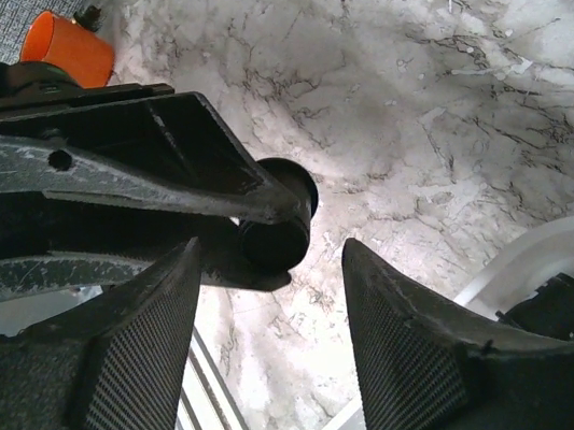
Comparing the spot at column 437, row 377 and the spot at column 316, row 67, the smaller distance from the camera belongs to the spot at column 437, row 377.
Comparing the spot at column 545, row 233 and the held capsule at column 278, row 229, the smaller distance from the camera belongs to the held capsule at column 278, row 229.
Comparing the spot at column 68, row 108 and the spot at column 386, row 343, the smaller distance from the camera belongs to the spot at column 386, row 343.
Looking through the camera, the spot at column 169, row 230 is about 17.6 centimeters away.
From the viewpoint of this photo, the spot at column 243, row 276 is 15.5 centimeters away.
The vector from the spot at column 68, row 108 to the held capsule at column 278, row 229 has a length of 8.9 centimeters.
